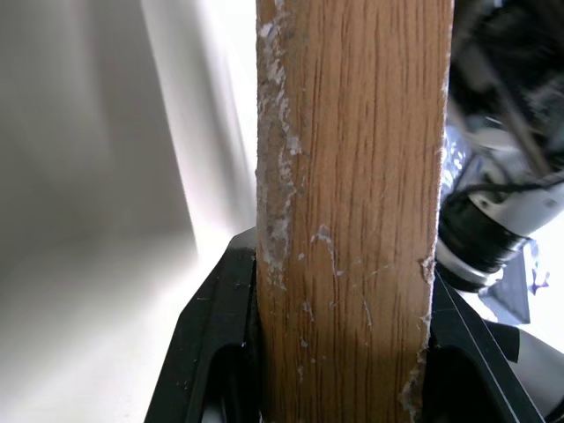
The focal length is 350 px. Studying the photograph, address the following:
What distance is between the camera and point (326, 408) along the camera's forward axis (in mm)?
61

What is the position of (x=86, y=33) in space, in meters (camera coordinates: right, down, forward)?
(-0.063, -0.058, 0.110)

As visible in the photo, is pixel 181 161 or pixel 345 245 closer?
pixel 345 245

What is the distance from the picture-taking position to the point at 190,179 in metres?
0.163

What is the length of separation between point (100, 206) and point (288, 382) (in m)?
0.078

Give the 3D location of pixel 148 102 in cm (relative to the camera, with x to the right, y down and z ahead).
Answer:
(-5.4, -4.4, 13.9)

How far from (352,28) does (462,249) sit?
263 mm

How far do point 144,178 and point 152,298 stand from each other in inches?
1.72

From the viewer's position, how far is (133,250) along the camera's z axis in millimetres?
115

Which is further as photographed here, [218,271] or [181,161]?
[181,161]

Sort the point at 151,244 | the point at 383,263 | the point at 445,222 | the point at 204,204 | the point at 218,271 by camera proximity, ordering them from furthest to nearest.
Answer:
the point at 445,222 → the point at 204,204 → the point at 151,244 → the point at 218,271 → the point at 383,263

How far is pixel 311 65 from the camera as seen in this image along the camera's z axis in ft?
0.188

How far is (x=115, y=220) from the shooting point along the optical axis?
0.110m

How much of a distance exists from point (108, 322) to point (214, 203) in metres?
0.096

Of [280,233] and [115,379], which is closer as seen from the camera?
[280,233]

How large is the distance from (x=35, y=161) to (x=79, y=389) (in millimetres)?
58

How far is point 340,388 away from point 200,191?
12.9 centimetres

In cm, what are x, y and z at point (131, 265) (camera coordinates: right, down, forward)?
(-4.9, 1.7, 11.3)

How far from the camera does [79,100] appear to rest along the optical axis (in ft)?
0.338

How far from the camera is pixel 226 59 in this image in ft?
0.769

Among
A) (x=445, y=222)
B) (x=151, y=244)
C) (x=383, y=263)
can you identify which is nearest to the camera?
(x=383, y=263)

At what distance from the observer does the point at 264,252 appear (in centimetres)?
6.2

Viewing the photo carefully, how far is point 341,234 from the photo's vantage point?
0.058m
